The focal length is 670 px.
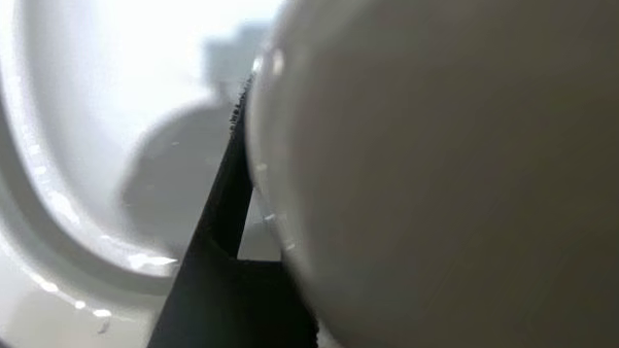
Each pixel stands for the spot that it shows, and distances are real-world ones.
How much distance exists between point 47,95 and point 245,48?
0.459ft

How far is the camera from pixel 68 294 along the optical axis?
34.1 centimetres

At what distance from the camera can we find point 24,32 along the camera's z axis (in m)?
0.37

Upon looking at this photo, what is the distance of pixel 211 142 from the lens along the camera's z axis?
44.2 cm

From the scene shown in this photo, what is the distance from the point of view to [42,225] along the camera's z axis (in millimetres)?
358

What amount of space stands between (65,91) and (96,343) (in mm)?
153

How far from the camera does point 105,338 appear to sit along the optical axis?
0.35m

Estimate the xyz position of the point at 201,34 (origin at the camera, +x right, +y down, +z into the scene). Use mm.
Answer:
(-76, -99, 458)

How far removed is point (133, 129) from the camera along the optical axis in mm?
429

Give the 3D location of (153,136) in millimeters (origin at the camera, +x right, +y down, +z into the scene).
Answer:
(-103, -26, 434)

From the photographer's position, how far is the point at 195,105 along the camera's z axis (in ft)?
1.47

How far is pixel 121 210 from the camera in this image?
40.9 cm

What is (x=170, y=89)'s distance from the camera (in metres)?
0.45

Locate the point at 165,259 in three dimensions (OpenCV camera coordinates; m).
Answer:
(-0.085, 0.049, 0.396)
